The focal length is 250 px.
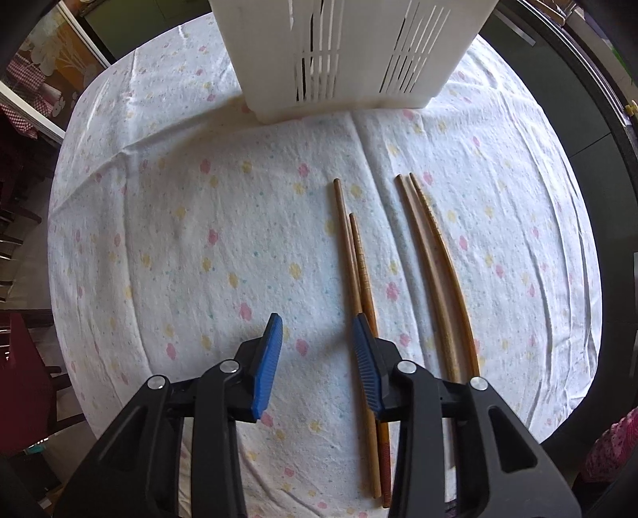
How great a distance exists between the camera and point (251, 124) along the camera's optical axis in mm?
145

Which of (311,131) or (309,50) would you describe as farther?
(311,131)

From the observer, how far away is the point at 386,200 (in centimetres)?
14.0

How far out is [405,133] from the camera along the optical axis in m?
0.14

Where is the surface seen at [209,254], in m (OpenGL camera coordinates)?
(-0.064, 0.004, -0.137)

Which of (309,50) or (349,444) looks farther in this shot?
(349,444)

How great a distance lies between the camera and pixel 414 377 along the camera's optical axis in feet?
0.23

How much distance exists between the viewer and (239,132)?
0.475ft

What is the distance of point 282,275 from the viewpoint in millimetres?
137

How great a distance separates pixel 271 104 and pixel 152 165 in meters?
0.10

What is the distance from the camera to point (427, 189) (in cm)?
14.3

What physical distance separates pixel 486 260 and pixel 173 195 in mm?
216

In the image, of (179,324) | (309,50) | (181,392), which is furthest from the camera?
(179,324)

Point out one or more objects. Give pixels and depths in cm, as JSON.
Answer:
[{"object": "white utensil holder", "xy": [347, 51], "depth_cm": 9.0}, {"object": "table", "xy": [159, 223], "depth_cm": 13.9}]

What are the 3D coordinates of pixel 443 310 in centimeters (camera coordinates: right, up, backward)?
(7.6, -3.0, -13.2)

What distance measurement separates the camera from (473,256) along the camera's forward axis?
139 millimetres

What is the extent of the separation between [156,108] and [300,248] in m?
0.18
